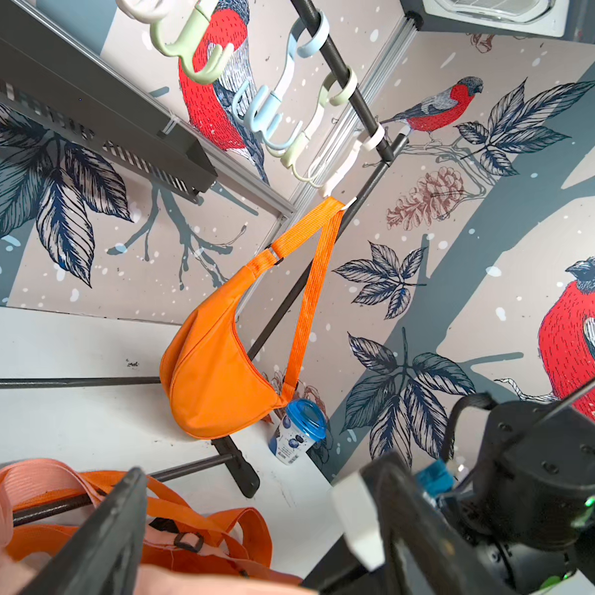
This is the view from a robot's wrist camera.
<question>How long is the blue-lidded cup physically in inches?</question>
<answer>5.3 inches.</answer>
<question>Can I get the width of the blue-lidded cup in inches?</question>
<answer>3.1 inches.</answer>
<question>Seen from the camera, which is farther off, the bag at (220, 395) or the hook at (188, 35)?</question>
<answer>The bag.</answer>
